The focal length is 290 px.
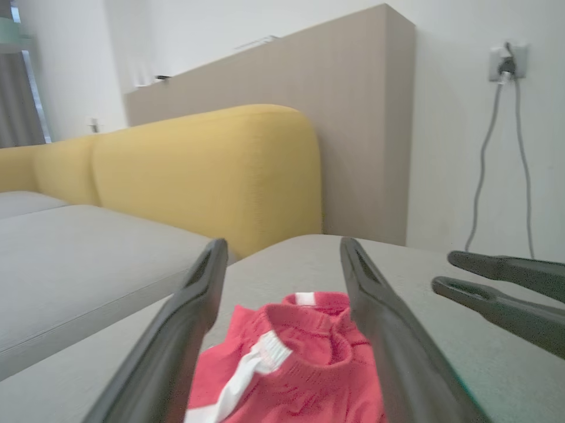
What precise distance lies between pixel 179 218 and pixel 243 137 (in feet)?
1.264

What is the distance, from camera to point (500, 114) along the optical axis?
0.794m

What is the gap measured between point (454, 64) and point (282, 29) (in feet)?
2.257

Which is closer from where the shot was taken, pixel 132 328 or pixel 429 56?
pixel 132 328

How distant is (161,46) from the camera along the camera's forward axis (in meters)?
1.744

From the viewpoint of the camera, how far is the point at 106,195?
134.1cm

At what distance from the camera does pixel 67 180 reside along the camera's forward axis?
1644 millimetres

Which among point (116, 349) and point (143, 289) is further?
point (143, 289)

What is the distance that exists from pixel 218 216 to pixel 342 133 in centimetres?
43.8

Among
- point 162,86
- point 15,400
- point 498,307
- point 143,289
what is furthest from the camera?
point 162,86

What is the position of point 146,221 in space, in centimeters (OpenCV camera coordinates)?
(-44.7, 3.4, 94.0)

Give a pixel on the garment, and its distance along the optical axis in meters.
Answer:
(286,364), 0.169 meters

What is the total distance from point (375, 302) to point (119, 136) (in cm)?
137.2

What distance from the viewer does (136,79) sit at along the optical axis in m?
1.695

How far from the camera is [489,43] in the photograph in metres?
0.777

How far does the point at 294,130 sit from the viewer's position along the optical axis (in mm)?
783

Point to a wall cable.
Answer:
[485, 147]

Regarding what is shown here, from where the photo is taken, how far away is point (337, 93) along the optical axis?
33.35 inches

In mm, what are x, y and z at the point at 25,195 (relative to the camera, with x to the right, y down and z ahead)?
(-1574, -97, 1711)
